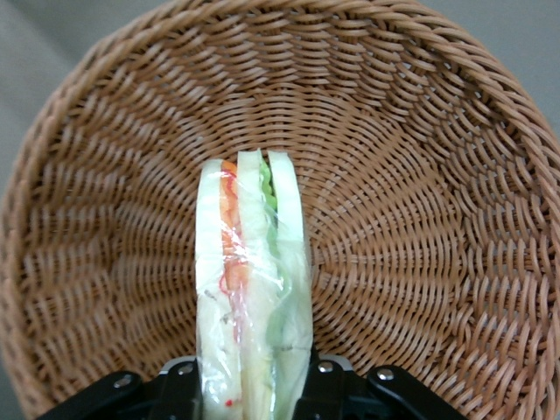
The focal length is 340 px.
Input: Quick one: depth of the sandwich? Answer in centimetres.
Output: around 13.3 centimeters
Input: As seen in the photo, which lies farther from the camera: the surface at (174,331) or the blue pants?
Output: no blue pants in view
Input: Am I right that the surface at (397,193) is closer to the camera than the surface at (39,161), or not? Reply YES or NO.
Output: NO
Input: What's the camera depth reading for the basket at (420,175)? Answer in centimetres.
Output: around 20.6 centimeters
